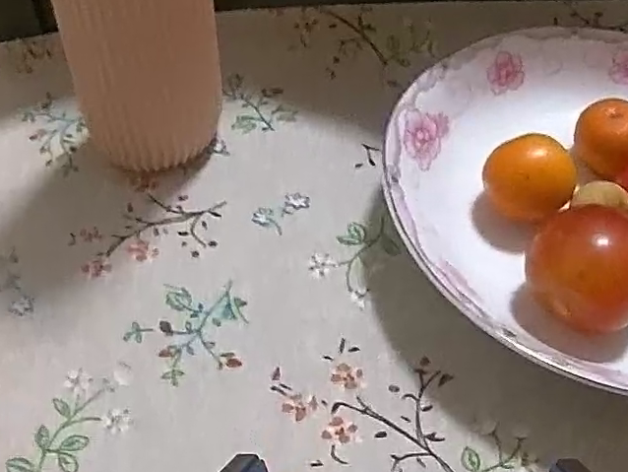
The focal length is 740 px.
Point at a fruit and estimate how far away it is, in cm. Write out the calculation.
Pixel: (592, 268)
Edge pixels: (555, 315), (627, 219)
Size in pixels = √((627 - 555)² + (315 - 219)²) = 120 px
Actual size ≈ 3.9 cm
Depth = focal length · actual size / size in pixels = 740 · 3.9 / 120 = 24.1 cm
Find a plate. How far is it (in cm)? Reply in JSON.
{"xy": [521, 82], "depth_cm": 30.5}
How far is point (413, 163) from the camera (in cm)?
26.4
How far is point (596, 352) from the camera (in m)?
0.241
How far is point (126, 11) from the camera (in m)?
0.218
